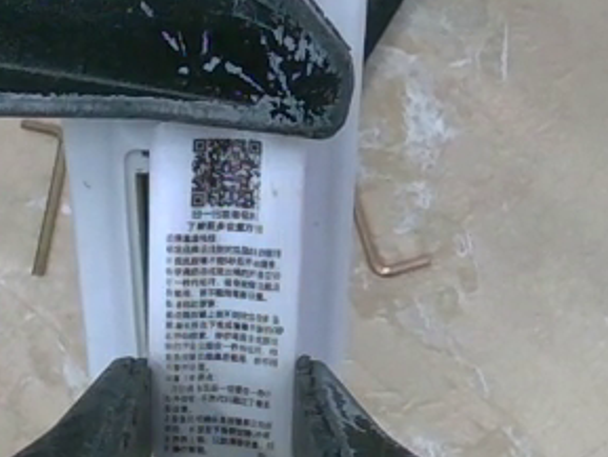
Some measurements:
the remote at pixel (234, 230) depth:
5.6 in.
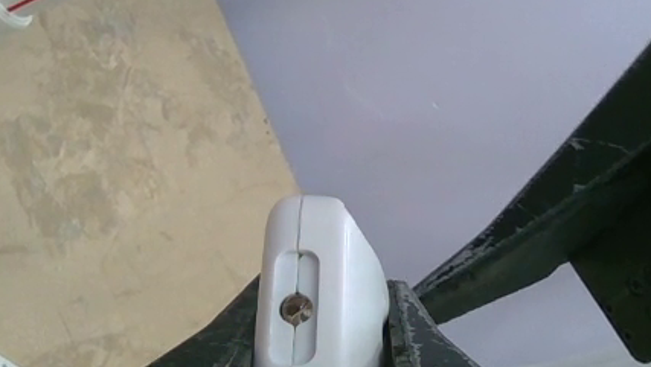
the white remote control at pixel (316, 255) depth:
4.2 in.
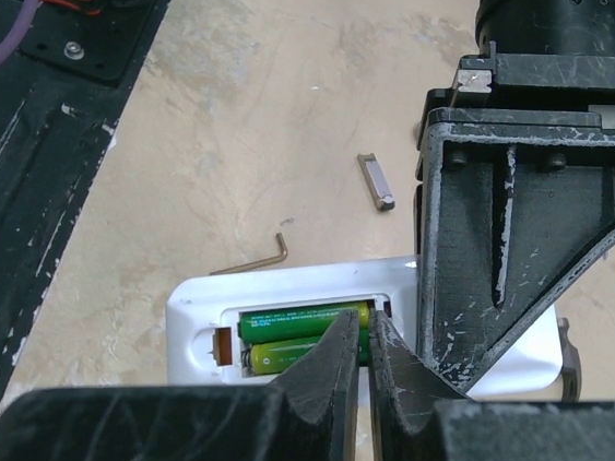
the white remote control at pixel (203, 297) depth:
6.4 in.
